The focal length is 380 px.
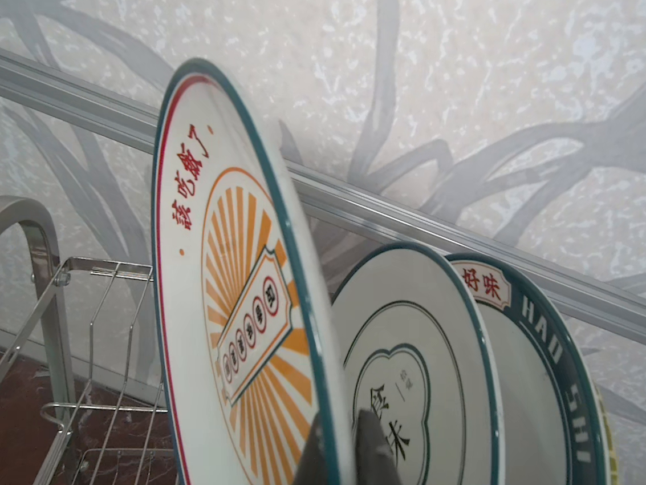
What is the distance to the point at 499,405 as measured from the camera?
0.472ft

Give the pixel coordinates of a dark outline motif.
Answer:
(405, 384)

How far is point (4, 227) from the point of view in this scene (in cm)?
20.9

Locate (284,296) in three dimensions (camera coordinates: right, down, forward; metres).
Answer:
(-0.012, 0.016, 0.124)

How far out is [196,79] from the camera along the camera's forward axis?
0.444 feet

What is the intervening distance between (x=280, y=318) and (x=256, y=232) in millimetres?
30

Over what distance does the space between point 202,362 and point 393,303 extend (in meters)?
0.12

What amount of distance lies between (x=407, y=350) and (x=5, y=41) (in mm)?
456

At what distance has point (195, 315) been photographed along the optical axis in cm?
22.0

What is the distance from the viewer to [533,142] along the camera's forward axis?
329 millimetres

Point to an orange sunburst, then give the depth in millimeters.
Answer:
[245, 301], 158 millimeters

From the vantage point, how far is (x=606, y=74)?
0.29m

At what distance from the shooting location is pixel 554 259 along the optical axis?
0.38m

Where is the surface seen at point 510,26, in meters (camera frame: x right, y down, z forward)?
(0.149, -0.160, 0.287)

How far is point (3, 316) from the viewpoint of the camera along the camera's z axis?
602 mm

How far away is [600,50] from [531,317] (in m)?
0.22

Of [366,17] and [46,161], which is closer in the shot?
[366,17]

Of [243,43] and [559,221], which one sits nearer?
[243,43]

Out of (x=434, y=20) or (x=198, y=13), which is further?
(x=198, y=13)
